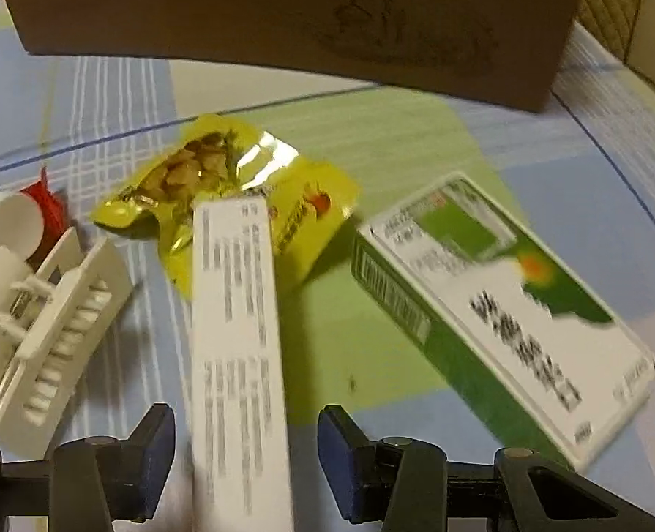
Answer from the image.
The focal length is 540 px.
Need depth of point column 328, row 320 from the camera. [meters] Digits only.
0.212

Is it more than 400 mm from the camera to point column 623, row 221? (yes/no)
no

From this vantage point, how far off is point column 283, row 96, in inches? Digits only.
11.5

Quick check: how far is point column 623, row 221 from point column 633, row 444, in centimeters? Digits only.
11.6

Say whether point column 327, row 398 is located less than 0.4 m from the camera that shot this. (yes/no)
yes

